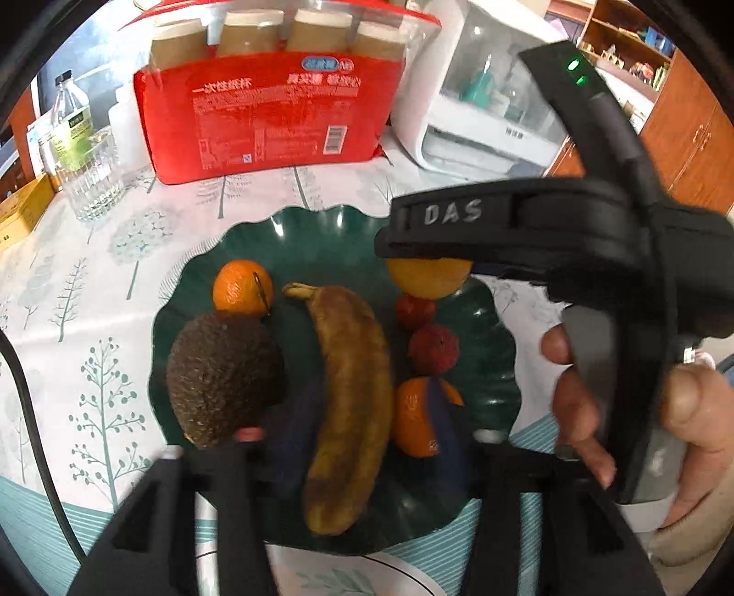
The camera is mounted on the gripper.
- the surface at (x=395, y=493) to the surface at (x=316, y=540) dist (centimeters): 5
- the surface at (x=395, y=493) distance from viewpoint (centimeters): 13
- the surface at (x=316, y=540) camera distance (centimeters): 10
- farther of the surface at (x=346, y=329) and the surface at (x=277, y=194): surface at (x=277, y=194)
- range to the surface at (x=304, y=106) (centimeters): 23
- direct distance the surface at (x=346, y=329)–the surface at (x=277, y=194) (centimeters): 19
